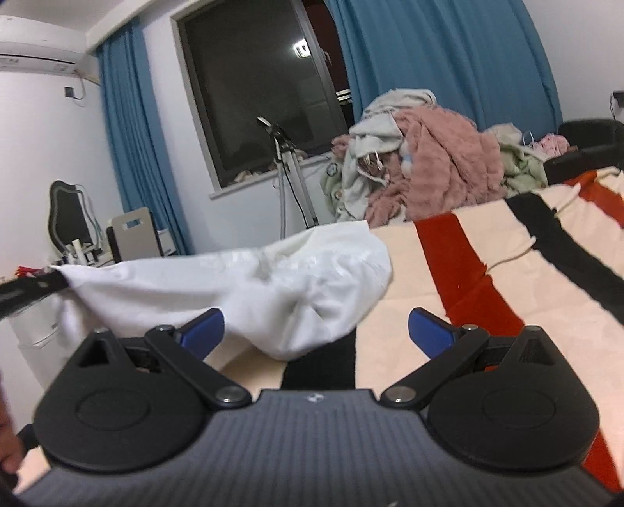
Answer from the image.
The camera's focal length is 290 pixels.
The z-distance from the camera to the spot at pixel (284, 43) is 1.58 meters.
When the spot at pixel (432, 450) and the spot at pixel (237, 231) are compared by camera distance, the farther is the spot at pixel (237, 231).
The spot at pixel (359, 215) has a depth from the camera of 1.23 meters.
